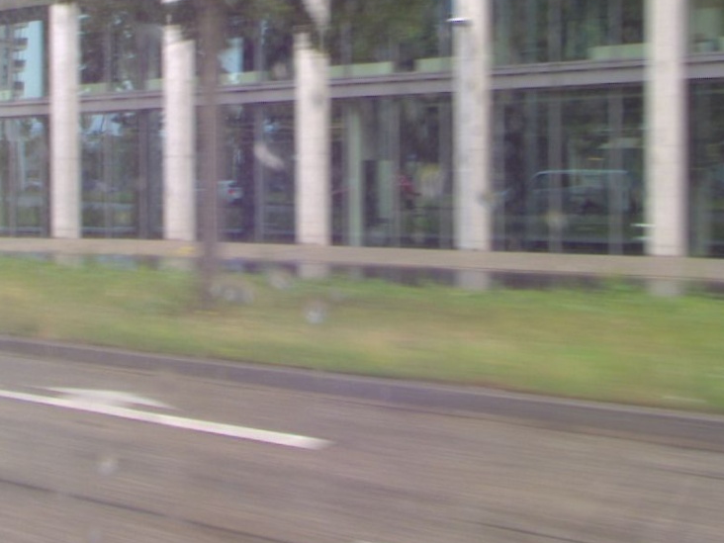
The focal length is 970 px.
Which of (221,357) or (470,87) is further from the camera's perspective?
(470,87)

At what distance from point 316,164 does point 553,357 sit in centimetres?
1403

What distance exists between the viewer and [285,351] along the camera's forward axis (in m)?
8.29

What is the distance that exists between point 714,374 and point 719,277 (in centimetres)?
919

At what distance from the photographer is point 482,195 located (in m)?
20.5

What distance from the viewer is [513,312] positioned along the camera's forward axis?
1171 cm

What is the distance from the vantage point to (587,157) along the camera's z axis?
21403mm

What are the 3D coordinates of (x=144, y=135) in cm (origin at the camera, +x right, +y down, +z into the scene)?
(-603, -361, 2627)

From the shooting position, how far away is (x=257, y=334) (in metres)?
8.96

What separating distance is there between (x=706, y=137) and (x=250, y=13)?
11.6 meters

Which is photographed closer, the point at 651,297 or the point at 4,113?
the point at 651,297

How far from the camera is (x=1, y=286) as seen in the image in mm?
8195

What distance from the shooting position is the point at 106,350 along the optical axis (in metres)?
8.62

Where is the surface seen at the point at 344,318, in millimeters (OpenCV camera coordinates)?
(-215, 496, 10948)

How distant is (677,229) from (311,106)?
8048 mm

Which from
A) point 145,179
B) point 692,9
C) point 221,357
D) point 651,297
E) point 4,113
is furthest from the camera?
point 4,113

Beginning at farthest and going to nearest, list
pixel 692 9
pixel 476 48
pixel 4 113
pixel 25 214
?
pixel 25 214 > pixel 4 113 > pixel 692 9 > pixel 476 48

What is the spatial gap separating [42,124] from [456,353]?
24.5m

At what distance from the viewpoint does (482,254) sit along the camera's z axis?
64.5 feet

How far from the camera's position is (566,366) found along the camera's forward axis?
25.8ft

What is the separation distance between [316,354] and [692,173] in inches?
623

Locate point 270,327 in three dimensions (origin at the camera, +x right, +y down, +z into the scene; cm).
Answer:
(-93, 54, 981)

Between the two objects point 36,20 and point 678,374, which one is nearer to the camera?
point 678,374
